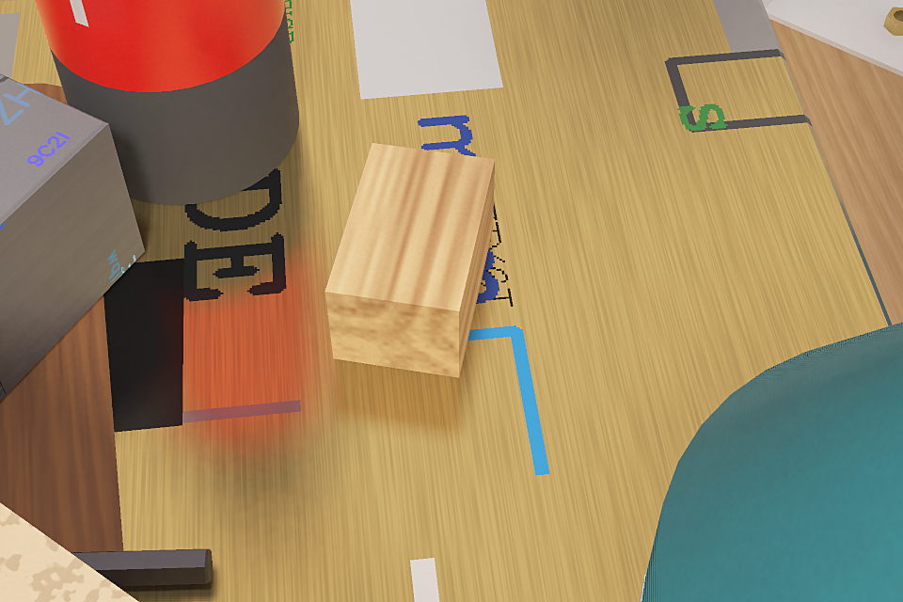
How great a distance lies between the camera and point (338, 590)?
28.3 centimetres

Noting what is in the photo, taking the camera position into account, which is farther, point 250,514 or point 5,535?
point 250,514

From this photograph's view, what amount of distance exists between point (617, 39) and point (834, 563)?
286mm

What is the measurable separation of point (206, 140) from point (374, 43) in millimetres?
76

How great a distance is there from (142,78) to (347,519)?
11.5 centimetres

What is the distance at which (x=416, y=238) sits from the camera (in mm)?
310

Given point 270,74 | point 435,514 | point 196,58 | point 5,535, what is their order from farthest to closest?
point 270,74 > point 196,58 > point 435,514 > point 5,535

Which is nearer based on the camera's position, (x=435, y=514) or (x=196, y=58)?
(x=435, y=514)

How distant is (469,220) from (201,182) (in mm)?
77

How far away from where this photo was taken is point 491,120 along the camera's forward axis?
1.215 feet

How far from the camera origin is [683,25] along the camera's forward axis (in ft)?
1.295

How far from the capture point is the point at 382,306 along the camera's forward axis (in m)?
0.300

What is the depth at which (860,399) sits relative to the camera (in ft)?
0.418

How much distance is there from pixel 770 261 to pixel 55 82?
0.205 meters

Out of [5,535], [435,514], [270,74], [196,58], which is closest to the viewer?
[5,535]

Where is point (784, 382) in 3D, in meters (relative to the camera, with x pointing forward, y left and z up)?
(0.147, -0.037, -0.009)

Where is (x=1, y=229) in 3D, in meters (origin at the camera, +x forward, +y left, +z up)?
(0.287, 0.096, 0.015)

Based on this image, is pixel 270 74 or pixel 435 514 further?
pixel 270 74

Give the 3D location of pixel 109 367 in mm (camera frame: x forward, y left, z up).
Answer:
(319, 82, -16)

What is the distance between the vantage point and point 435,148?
364 mm

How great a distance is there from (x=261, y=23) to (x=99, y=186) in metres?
0.055

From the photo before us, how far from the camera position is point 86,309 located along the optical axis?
0.328m

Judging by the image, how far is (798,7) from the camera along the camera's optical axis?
1643mm
